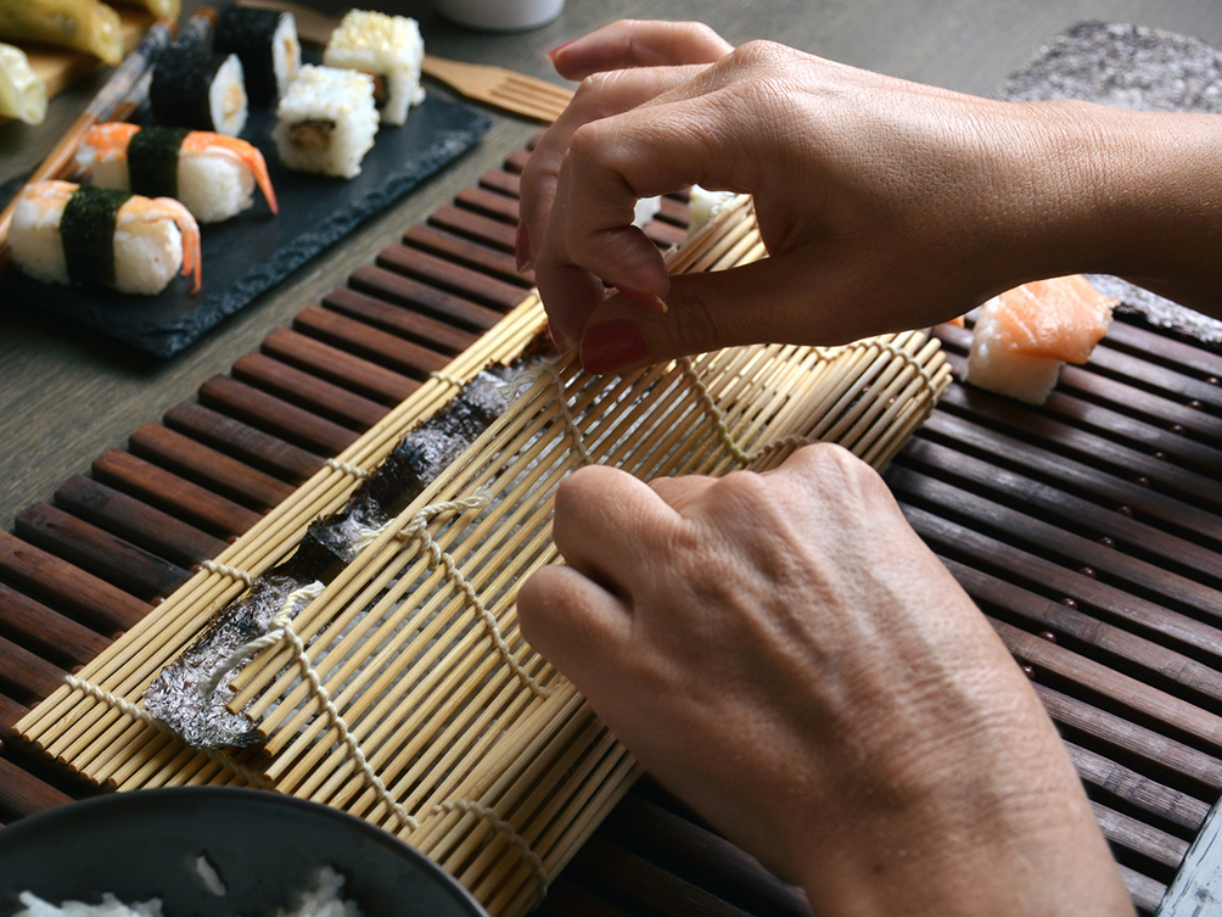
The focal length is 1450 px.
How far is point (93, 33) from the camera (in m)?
0.633
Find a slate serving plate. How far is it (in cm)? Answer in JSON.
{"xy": [237, 239], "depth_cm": 56.0}
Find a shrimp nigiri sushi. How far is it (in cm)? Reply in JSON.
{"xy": [178, 167], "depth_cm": 55.2}
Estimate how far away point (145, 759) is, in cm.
38.3
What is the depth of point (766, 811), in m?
0.328
